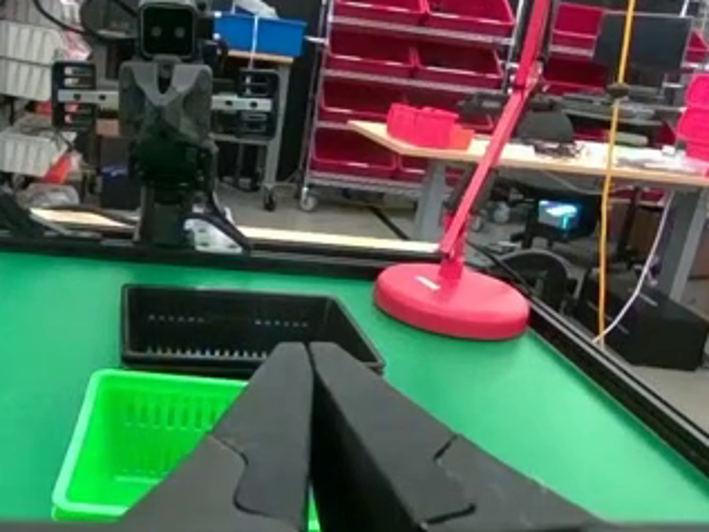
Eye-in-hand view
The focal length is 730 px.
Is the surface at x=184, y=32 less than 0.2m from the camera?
no
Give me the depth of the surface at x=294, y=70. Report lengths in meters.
I'd estimate 4.149m.
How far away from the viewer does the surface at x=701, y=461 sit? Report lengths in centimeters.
52.9cm.
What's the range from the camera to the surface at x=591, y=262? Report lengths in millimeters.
About 3781mm.
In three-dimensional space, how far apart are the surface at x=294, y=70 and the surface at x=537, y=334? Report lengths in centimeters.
Estimated: 365.6cm.
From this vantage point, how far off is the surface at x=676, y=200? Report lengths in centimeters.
It's 325.7cm away.
